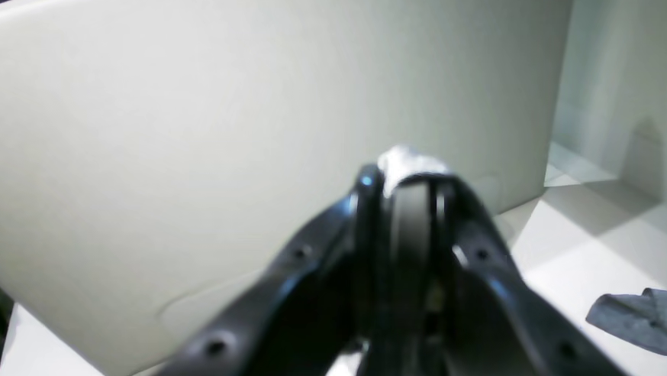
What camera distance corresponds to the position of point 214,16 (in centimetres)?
39.6

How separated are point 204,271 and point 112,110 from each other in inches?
8.90

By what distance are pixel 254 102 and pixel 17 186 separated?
0.228m

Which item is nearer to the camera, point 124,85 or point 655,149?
point 124,85

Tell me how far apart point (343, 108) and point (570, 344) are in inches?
17.42

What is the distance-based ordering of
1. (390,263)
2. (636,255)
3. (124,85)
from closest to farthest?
(390,263)
(124,85)
(636,255)

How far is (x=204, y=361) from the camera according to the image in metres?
0.062

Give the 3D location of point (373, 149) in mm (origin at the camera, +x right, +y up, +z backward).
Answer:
(53, 48, -532)

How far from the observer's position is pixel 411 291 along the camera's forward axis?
0.097m

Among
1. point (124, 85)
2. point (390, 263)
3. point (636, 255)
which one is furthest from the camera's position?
point (636, 255)

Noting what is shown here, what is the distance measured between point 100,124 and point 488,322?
0.426 metres

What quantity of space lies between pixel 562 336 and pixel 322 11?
414mm

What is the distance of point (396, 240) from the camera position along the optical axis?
98 millimetres

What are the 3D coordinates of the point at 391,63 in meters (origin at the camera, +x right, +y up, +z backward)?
(0.067, 0.141, -0.475)

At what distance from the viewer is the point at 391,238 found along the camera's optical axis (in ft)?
0.323

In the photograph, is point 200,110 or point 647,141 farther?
point 647,141

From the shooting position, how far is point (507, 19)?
495 millimetres

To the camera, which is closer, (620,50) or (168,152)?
(168,152)

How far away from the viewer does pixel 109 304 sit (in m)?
0.529

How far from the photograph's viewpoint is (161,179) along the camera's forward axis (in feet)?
1.521

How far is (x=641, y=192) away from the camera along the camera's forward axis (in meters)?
0.673

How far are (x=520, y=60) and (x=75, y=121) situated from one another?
0.504 m

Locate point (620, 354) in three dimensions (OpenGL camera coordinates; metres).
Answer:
(0.364, -0.212, -0.467)
